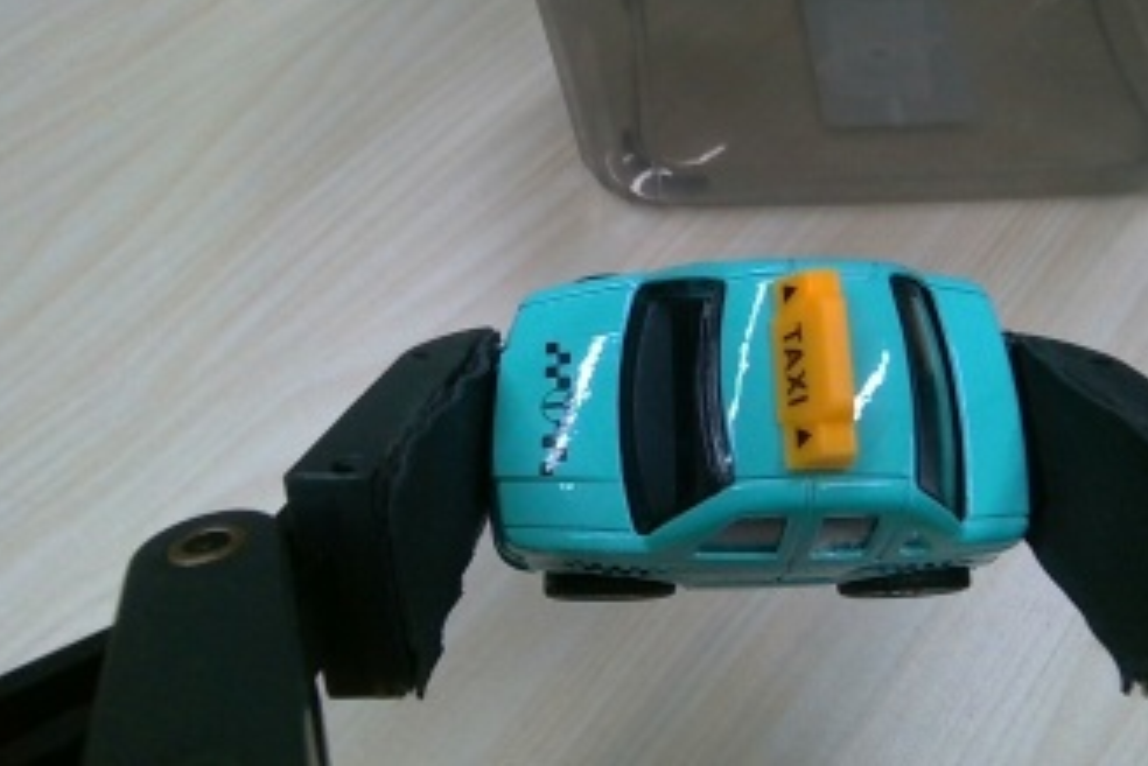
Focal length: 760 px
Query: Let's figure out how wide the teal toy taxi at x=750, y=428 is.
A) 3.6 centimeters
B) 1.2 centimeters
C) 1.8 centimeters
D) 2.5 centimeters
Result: A
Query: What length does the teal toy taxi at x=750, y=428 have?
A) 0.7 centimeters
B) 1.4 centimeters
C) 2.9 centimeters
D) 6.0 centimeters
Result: D
